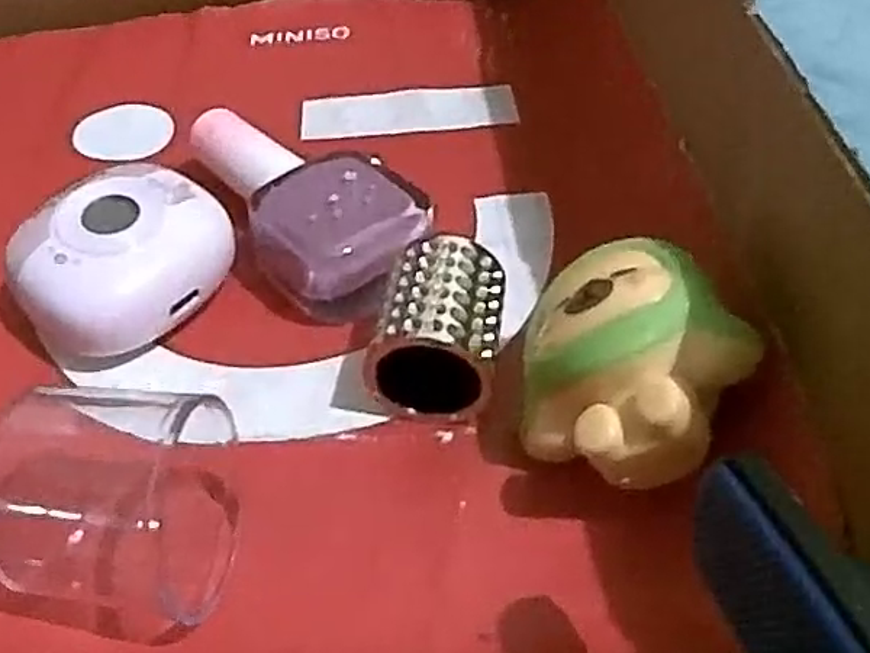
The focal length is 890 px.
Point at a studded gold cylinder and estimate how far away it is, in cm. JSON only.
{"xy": [461, 305], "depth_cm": 16.8}
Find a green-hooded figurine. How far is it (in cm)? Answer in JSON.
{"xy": [630, 351], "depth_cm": 14.1}
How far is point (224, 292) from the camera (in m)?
0.210
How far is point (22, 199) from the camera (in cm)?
24.7
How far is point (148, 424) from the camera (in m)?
0.156
